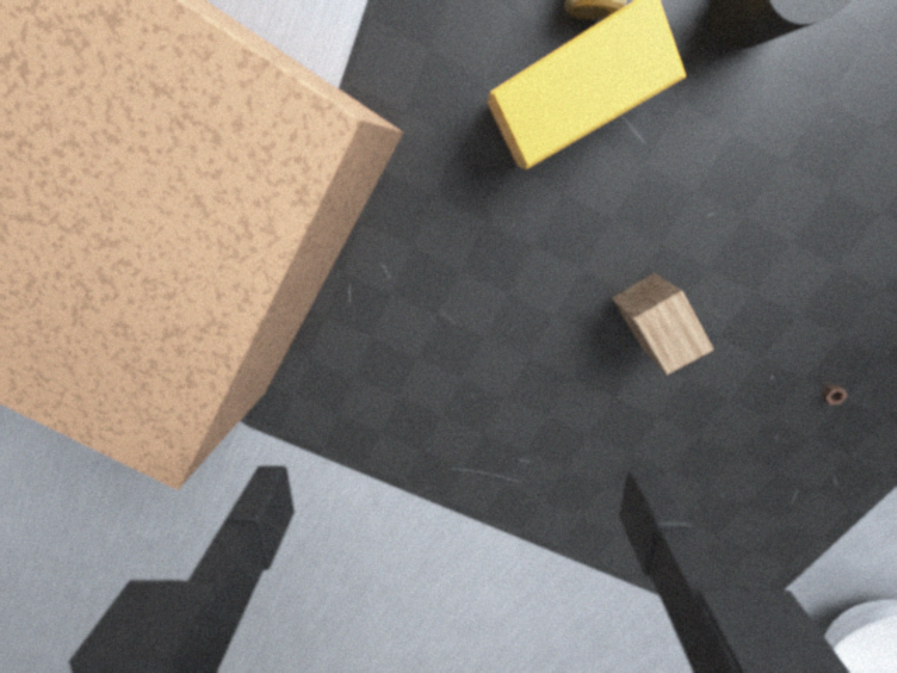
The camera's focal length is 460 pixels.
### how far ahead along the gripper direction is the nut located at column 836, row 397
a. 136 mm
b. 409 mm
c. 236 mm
a. 136 mm

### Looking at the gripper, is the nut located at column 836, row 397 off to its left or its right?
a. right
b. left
a. right

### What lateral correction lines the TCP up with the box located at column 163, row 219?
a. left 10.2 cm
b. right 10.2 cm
a. left 10.2 cm

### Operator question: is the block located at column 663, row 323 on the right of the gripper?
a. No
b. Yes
b. Yes

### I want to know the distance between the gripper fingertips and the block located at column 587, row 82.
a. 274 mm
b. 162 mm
b. 162 mm

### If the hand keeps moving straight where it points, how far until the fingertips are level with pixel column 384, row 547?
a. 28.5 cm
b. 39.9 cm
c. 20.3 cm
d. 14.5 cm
d. 14.5 cm

